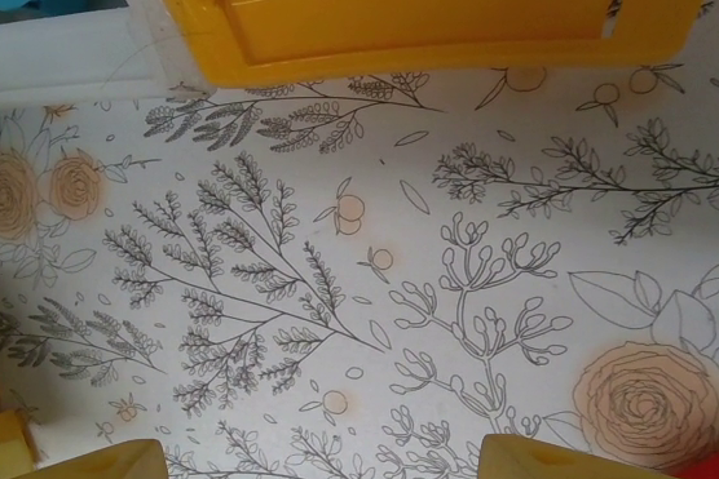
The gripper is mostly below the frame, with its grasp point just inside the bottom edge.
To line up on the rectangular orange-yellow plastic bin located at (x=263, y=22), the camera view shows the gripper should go up.
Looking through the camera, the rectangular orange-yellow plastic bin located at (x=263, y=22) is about 12.8 centimetres away.
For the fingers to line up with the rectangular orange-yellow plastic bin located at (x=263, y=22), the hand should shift 1.4 centimetres left.
